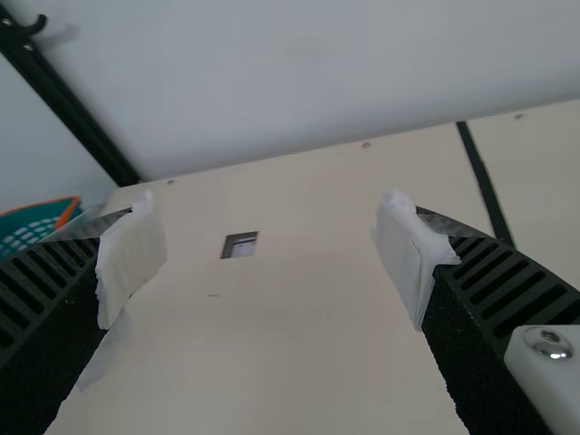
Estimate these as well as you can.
(1) Distance, the spot at pixel column 411, row 26 to the spot at pixel column 219, row 231 (inches)? Number only.
Solution: 18.6
(2) Distance, the spot at pixel column 59, row 68 to the spot at pixel column 396, row 386 (inches)? Number only.
Solution: 32.1
(3) Distance, the spot at pixel column 334, row 354 to the spot at pixel column 366, row 208 (inches)? Number only.
Solution: 9.2
(4) Can you tell me which is farther away, the spot at pixel column 219, row 231 or the spot at pixel column 334, row 354?
Solution: spot at pixel column 219, row 231
(5) Which is nearest the camera out of the spot at pixel column 396, row 386 and the spot at pixel column 411, row 26?
Solution: spot at pixel column 396, row 386
(6) how far away is the spot at pixel column 366, row 208 from the camera in this shot
(in inches) Number only.
Solution: 22.2
